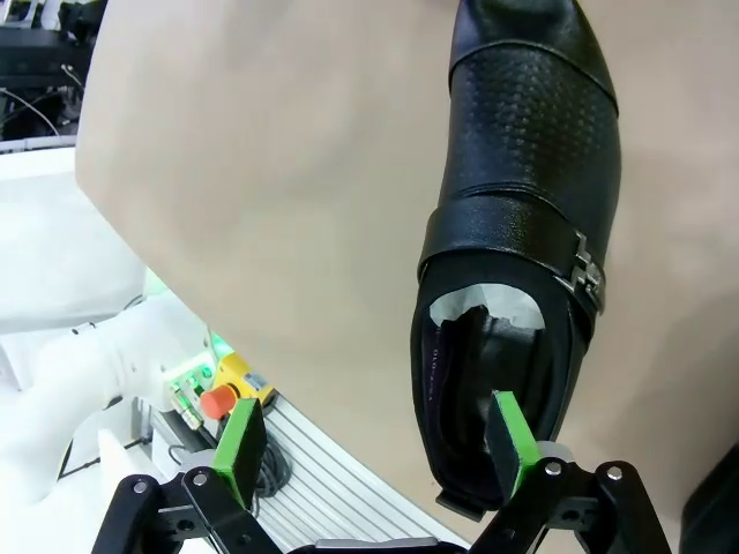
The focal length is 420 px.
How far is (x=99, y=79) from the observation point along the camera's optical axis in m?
0.399

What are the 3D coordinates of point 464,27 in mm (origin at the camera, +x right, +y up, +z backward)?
(46, 126, -175)

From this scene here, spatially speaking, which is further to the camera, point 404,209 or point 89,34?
point 89,34

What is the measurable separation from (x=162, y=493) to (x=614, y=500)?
4.40 inches

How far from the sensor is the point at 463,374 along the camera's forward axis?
0.172m

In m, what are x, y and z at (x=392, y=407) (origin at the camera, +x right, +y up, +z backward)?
(0.016, -0.089, -0.295)

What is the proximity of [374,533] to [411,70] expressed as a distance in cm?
57.5

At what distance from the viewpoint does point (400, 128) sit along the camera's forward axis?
0.793 feet

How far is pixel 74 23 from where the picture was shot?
1.745 meters

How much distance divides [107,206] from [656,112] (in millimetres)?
537

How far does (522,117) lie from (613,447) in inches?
8.02

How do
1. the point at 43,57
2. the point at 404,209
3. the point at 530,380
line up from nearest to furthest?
the point at 530,380, the point at 404,209, the point at 43,57

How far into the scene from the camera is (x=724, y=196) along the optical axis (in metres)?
0.159

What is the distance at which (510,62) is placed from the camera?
15.8 centimetres

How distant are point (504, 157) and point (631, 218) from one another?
0.092m

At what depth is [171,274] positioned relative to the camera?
391 mm

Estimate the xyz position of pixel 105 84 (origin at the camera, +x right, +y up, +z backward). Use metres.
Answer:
(-0.319, 0.242, -0.394)

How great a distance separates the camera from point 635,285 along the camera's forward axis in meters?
0.196

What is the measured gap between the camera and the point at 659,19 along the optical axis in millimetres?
150

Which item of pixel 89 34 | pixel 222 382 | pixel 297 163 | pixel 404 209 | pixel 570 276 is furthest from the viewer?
pixel 89 34

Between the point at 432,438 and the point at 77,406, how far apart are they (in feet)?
1.524

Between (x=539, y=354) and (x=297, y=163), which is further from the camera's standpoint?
(x=297, y=163)

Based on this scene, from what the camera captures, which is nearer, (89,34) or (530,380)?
(530,380)
